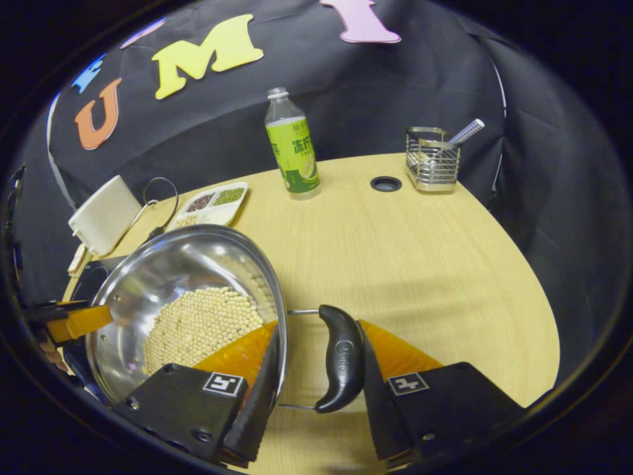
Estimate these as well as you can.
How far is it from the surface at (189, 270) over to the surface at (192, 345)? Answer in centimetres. I'd say 10.2 centimeters.
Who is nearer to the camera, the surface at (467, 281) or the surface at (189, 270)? It's the surface at (467, 281).
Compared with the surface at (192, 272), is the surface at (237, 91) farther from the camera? yes
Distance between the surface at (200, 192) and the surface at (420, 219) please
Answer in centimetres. ~45.8 centimeters
